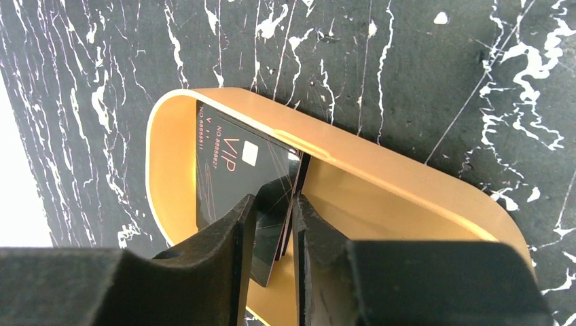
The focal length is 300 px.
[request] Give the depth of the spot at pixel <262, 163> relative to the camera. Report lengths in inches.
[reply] 5.6 in
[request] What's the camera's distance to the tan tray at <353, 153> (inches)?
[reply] 4.5 in
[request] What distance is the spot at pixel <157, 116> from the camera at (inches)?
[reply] 6.2 in
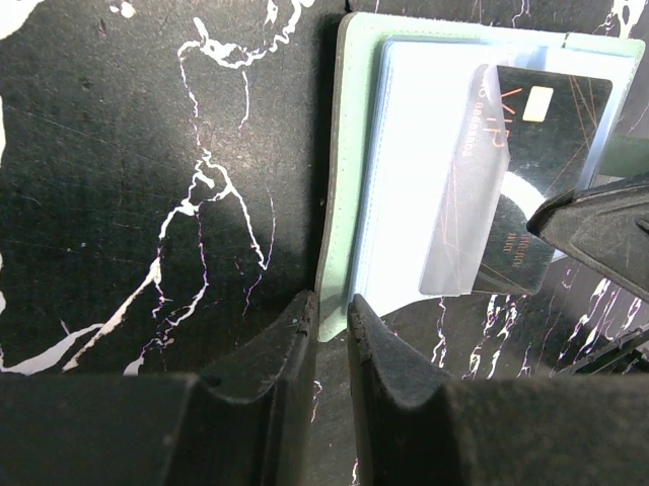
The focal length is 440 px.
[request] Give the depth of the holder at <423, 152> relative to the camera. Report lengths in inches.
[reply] 5.3 in
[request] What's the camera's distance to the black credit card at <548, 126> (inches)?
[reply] 5.8 in
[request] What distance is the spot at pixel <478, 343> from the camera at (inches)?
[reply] 9.4 in
